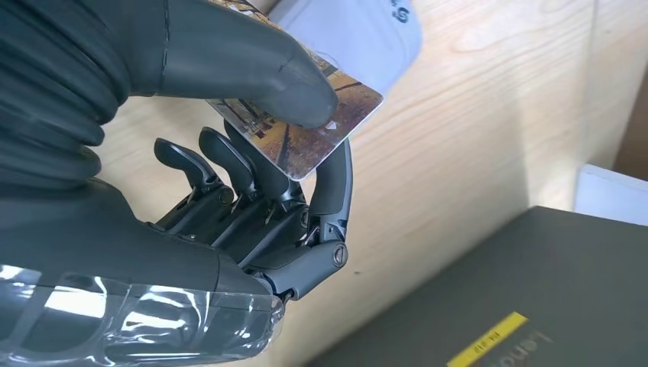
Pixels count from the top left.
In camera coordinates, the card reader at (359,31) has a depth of 208 millimeters.
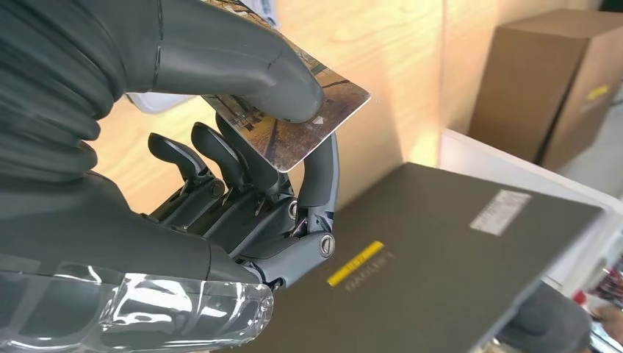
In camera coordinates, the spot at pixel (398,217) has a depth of 367 millimeters.
